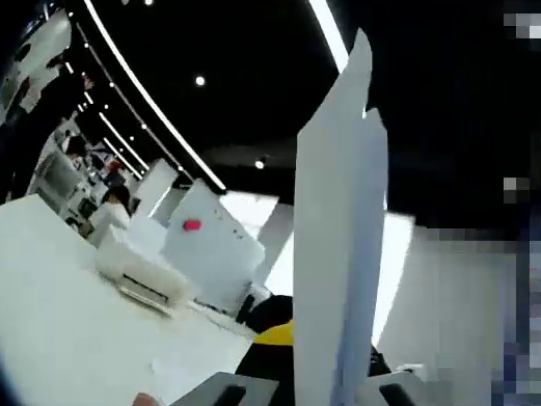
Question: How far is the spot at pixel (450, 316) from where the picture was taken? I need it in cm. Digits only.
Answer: 137.9

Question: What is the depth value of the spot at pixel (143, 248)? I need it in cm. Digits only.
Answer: 89.4

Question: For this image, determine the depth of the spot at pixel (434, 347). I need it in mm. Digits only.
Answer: 1284

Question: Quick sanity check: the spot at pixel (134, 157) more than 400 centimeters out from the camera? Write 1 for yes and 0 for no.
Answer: 1

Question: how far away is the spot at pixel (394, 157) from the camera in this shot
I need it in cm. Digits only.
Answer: 211.0

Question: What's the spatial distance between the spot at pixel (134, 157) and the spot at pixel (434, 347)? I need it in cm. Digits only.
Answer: 845.1

